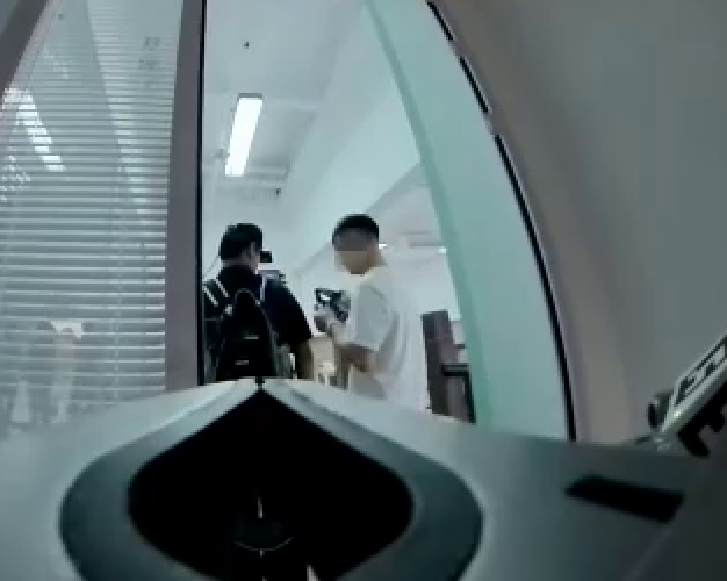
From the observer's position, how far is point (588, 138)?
88.4cm

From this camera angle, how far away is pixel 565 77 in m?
0.895

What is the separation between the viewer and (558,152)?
3.174 feet

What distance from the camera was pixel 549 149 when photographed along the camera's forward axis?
3.257 feet

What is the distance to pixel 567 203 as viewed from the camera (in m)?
0.969

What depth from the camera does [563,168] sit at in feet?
3.168

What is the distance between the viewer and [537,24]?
91.5cm

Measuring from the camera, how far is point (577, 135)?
91.1 centimetres
